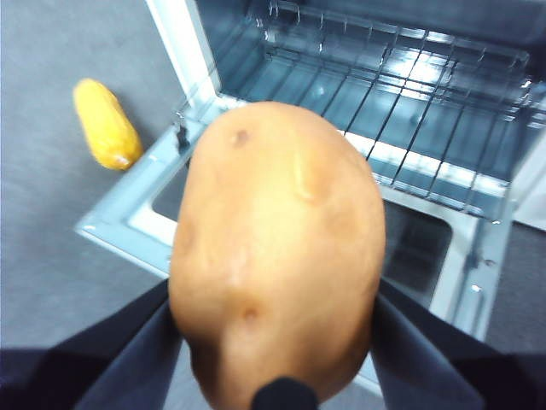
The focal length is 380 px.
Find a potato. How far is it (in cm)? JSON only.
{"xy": [277, 248], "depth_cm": 7.9}
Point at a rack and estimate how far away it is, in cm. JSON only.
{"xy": [401, 112], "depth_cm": 34.4}
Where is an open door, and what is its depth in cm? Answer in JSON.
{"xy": [137, 218], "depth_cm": 30.2}
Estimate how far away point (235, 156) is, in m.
0.09
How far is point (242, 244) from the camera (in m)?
0.08
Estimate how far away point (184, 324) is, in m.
0.09
